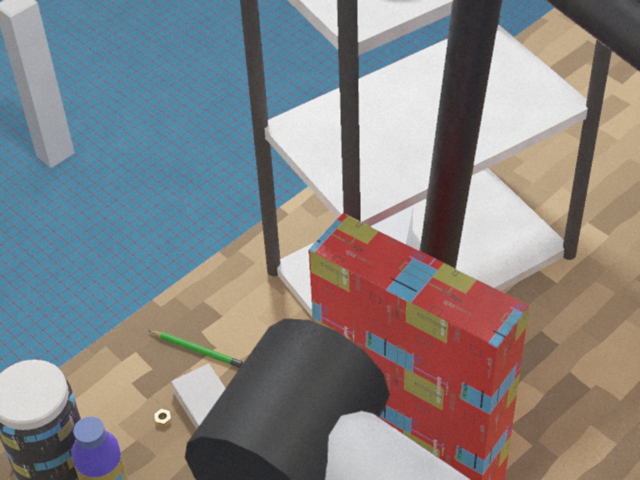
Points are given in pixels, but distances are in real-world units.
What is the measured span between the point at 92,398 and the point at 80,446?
0.18 meters

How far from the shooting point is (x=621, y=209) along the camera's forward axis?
1611mm

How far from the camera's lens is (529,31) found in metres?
1.85

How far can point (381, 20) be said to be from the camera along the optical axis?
112.9 cm

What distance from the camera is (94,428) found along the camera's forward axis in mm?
1271

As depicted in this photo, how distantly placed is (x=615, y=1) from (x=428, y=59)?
0.54 meters

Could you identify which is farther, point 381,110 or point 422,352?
point 381,110

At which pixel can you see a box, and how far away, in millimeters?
[426, 342], 1165 millimeters

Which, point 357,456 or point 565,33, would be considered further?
point 565,33

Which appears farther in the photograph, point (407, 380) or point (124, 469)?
point (124, 469)

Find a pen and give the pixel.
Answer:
(198, 348)

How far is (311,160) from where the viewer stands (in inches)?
52.81

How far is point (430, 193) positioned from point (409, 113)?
19.6 centimetres

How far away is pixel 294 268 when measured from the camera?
1.55 m

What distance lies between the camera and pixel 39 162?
297.7 cm

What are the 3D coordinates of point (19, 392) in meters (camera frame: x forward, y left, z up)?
(1.286, 0.301, -0.153)

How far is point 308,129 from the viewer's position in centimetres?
137.3

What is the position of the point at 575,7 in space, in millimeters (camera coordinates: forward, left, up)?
(929, -185, 168)

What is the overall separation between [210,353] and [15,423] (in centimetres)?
27.7
